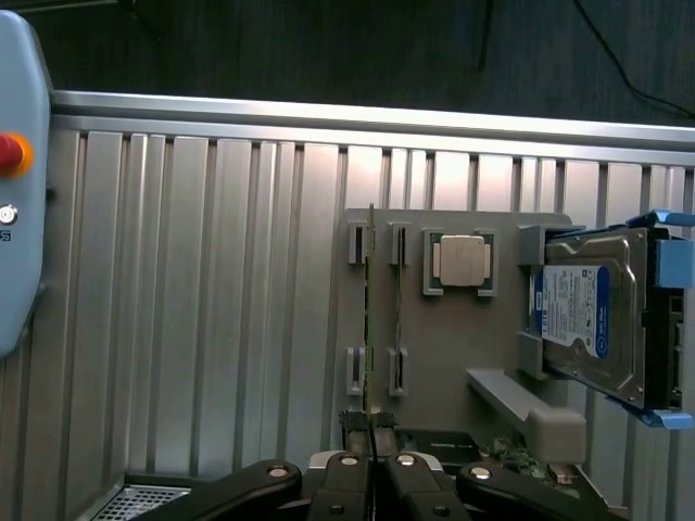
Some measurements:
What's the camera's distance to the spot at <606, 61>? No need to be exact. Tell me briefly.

About 1.26 meters.

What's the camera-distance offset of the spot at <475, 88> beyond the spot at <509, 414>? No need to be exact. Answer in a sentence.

My estimate is 0.96 meters.

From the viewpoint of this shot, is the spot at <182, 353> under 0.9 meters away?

yes

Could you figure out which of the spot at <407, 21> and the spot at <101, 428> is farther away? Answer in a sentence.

The spot at <407, 21> is the more distant one.

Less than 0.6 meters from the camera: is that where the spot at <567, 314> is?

yes

